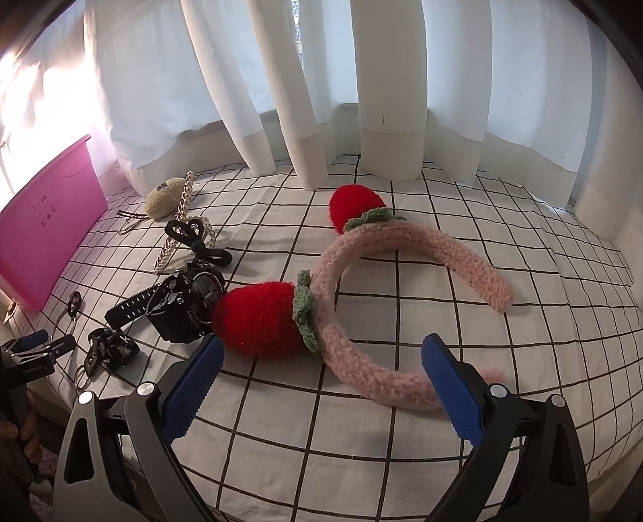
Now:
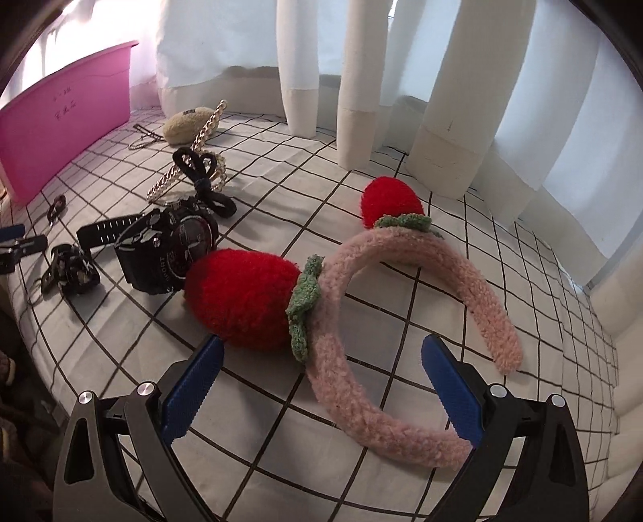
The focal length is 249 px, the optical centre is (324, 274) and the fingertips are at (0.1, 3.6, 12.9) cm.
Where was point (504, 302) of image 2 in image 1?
[484, 251]
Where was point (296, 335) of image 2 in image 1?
[305, 332]
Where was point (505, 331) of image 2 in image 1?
[487, 275]
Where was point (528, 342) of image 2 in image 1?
[518, 277]
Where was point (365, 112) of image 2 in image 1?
[308, 137]
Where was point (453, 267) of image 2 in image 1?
[423, 239]
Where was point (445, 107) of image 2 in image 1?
[373, 104]
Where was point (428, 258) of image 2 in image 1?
[398, 240]
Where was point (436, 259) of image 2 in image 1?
[405, 239]
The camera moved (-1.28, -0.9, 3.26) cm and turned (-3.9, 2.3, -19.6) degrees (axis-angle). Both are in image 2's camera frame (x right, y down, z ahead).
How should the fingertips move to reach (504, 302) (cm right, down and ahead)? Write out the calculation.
In image 1: (484, 251)
Lens distortion: too large to triangulate
Depth ~ 18.0 cm
Right of the camera ~ 16.3 cm
Down from the camera ~ 2.6 cm
Offset = (right, down, depth) - fingertips = (16.3, 2.6, 18.0) - (0.1, 3.6, 12.9) = (16.2, -1.0, 5.1) cm
Between the fingers? no
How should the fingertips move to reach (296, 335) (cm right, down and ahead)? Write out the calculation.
In image 1: (305, 332)
Lens distortion: small
With the camera's turn undone = (305, 332) rotated by (3.9, -2.3, 19.6) degrees = (280, 304)
Disparity in y = 304 - 335 = -31 px
Pixels from centre = 304 - 274 = 30 px
Depth = (focal length * move down - pixels from centre * move ahead) / disparity = (249 * (-0.9) - 30 * 3.26) / (-31) = (-224.1 - 97.8) / (-31) = -321.9 / (-31) = 10.4 cm
Right of the camera = (x - centre x) * depth / focal length = (296 - 324) * 10.4 / 249 = -1.2 cm
Down from the camera = (y - centre y) * depth / focal length = (335 - 274) * 10.4 / 249 = 2.5 cm
Offset = (right, down, depth) - fingertips = (-1.2, 2.5, 10.4) - (0.1, 3.6, 12.9) = (-1.3, -1.1, -2.5) cm
Between the fingers? maybe
